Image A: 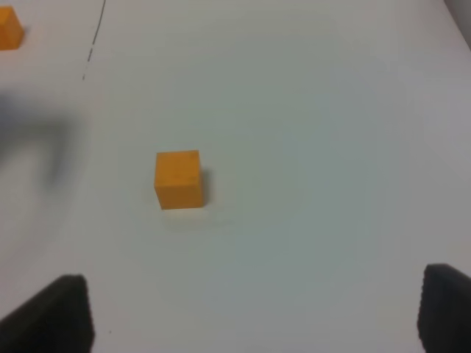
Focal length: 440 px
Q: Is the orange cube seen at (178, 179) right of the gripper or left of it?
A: left
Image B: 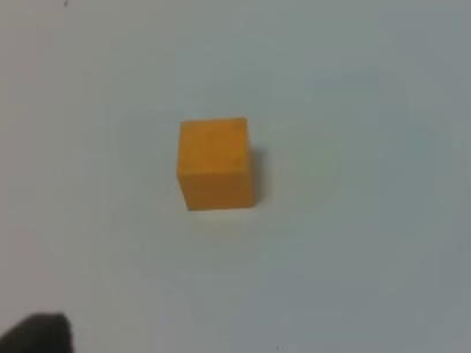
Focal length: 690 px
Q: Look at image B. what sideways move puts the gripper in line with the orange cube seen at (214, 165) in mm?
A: left: 51 mm
